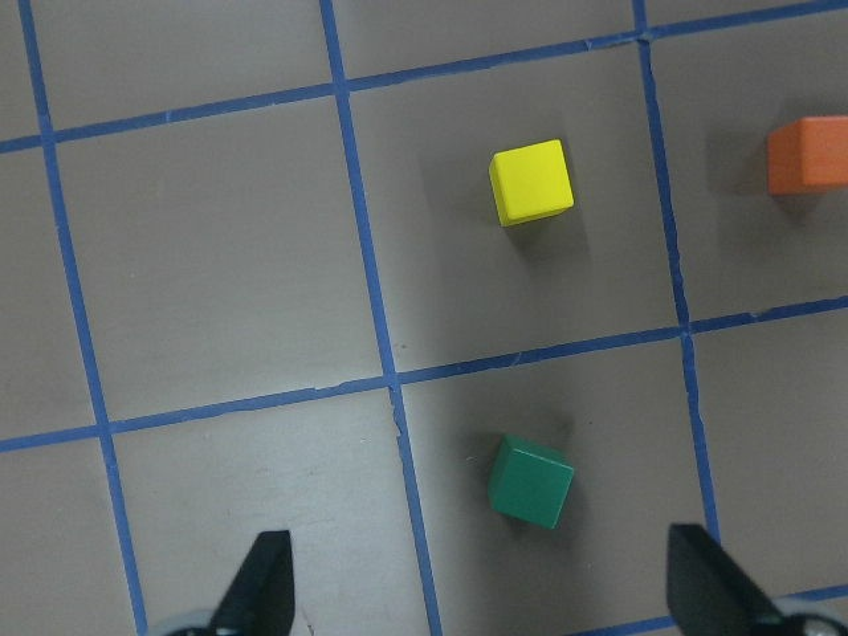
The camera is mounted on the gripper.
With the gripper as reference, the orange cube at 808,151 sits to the right.
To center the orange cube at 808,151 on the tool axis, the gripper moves 10.5in to the right and 5.9in up.
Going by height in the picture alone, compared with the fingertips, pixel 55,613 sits lower.
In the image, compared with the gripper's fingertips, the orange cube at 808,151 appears higher.
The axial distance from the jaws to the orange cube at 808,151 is 11.9in.
